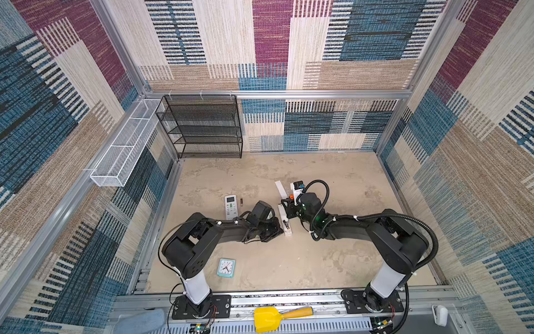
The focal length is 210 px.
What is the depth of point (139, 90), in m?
0.92
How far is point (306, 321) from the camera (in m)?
0.72
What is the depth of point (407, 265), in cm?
46.4
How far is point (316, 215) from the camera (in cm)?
72.4
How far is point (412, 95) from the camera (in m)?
0.99
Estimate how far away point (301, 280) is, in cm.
80.3
